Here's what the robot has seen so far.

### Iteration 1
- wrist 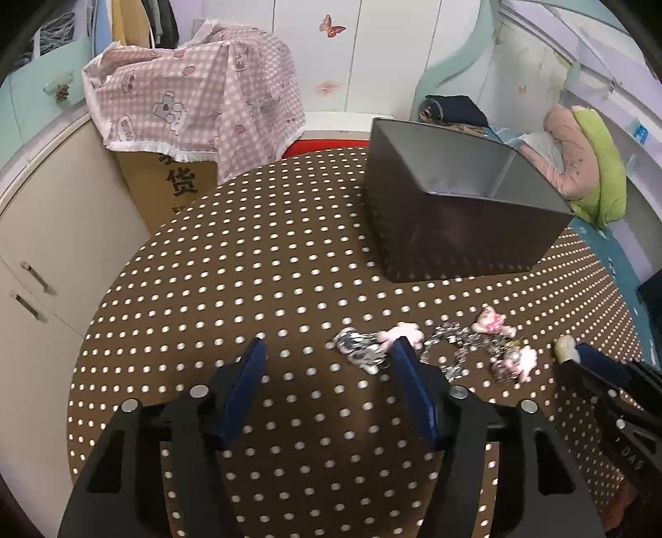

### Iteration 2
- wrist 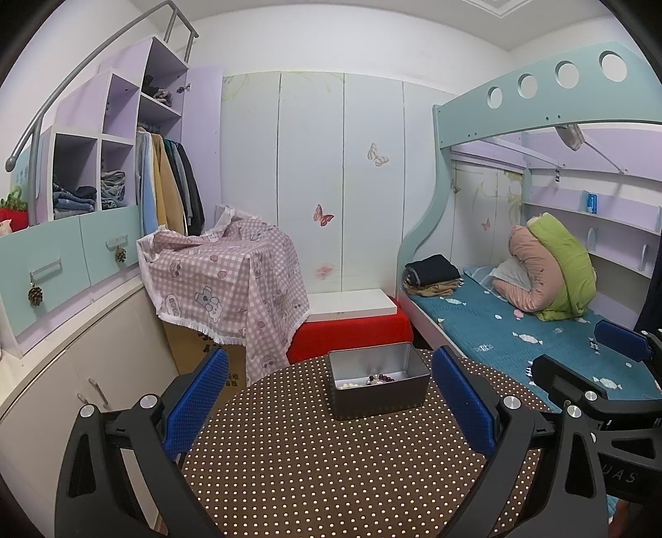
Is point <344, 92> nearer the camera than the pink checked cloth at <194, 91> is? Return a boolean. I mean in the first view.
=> False
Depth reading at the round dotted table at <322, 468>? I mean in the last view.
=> 25.9 cm.
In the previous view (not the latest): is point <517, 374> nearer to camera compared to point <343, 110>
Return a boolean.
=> True
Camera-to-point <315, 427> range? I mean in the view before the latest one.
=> 10.5 cm.
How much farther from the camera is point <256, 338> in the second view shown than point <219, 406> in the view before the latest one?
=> 76.4 cm.
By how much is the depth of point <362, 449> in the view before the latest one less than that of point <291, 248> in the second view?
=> 132.0 cm.
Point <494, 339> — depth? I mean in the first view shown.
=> 13.5 cm.
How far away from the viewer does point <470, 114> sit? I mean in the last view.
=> 103.8 cm.
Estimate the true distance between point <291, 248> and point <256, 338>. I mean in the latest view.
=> 69.7 cm.
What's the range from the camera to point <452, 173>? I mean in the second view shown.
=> 154.1 cm.
